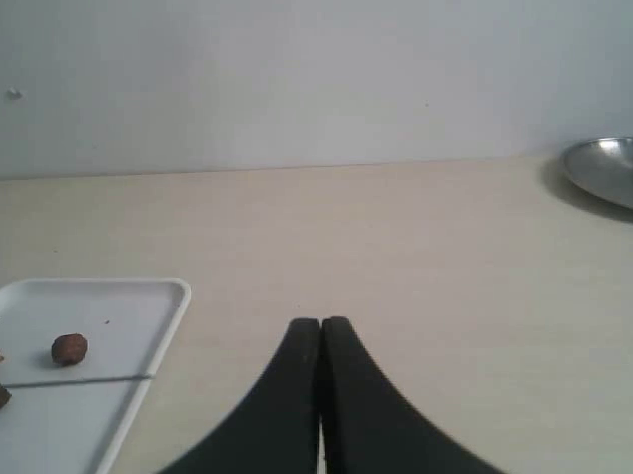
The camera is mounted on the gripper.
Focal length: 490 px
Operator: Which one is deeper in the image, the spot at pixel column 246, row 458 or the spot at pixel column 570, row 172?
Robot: Of the two, the spot at pixel column 570, row 172 and the spot at pixel column 246, row 458, the farther is the spot at pixel column 570, row 172.
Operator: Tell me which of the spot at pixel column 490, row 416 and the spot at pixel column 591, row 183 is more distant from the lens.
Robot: Comparing the spot at pixel column 591, row 183 and the spot at pixel column 490, row 416, the more distant object is the spot at pixel column 591, row 183.
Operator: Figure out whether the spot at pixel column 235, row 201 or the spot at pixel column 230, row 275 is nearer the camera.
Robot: The spot at pixel column 230, row 275 and the spot at pixel column 235, row 201 differ in depth, and the closer of them is the spot at pixel column 230, row 275.
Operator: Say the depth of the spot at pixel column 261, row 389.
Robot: Measured from the camera, the spot at pixel column 261, row 389 is 85 millimeters away.
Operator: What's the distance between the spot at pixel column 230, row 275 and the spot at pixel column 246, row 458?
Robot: Taking depth into account, the spot at pixel column 230, row 275 and the spot at pixel column 246, row 458 are 423 millimeters apart.
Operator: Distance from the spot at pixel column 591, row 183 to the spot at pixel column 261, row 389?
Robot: The vector from the spot at pixel column 261, row 389 to the spot at pixel column 591, row 183 has a length of 598 millimeters.
